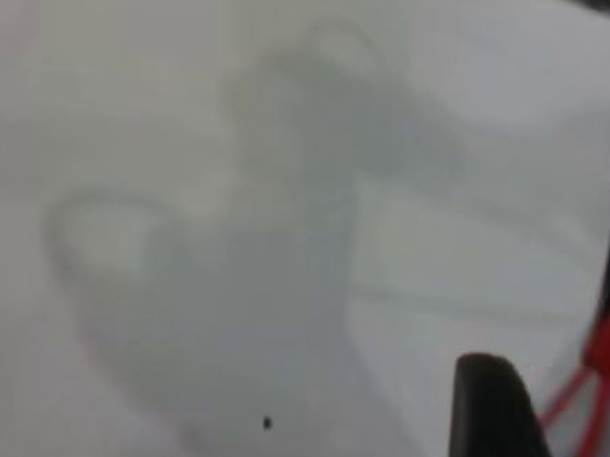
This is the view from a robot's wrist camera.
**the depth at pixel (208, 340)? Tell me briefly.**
Relative to the camera, pixel (208, 340) sits at a depth of 33.9 centimeters.

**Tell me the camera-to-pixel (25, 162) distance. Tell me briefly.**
Pixel (25, 162) lies at roughly 34.2 centimeters from the camera.

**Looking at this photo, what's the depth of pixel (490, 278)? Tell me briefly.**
The range from the camera to pixel (490, 278) is 43.8 centimeters.

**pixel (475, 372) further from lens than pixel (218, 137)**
no

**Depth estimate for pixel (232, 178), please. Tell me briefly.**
Seen from the camera, pixel (232, 178) lies at a depth of 38.7 centimeters.

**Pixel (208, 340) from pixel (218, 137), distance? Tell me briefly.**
Pixel (218, 137) lies at a distance from pixel (208, 340) of about 10.3 centimeters.

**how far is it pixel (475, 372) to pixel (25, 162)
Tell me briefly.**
Pixel (25, 162) lies at a distance from pixel (475, 372) of about 26.6 centimeters.

